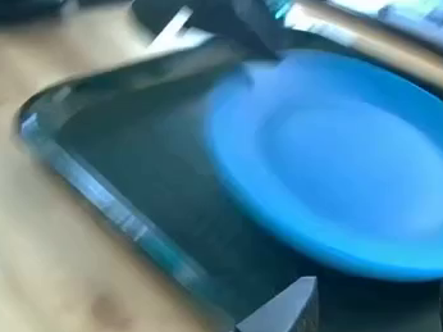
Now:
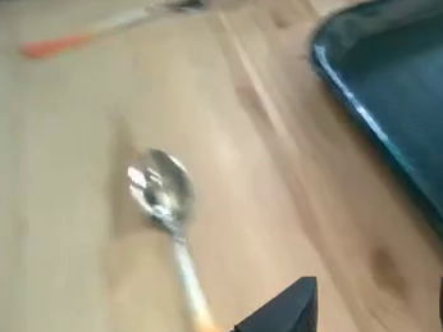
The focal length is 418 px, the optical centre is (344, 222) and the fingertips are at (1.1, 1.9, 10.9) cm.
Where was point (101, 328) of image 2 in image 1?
out of view
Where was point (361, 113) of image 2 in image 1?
[82, 177]
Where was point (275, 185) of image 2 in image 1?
out of view
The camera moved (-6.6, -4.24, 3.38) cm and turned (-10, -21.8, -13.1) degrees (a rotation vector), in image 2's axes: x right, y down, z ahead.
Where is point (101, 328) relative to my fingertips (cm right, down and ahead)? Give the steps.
Same point in image 1: out of view, so can't triangulate
Depth ≈ 23.2 cm
Right of the camera ≈ -13.7 cm
Down from the camera ≈ 6.0 cm
From the fingertips = (right, down, depth) − fingertips = (-13.7, 6.0, 23.2) − (1.1, 1.9, 10.9) = (-14.8, 4.1, 12.3) cm
If I closed now, would that point be between the fingertips? no
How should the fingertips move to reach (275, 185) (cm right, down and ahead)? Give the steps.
Same point in image 1: out of view, so can't triangulate
Depth ≈ 28.5 cm
Right of the camera = (x − centre x) × depth / focal length = (275 − 344) × 28.5 / 418 = -4.7 cm
Down from the camera = (y − centre y) × depth / focal length = (185 − 222) × 28.5 / 418 = -2.5 cm
From the fingertips = (right, down, depth) − fingertips = (-4.7, -2.5, 28.5) − (1.1, 1.9, 10.9) = (-5.8, -4.4, 17.6) cm
If I closed now, would that point be between the fingertips? no
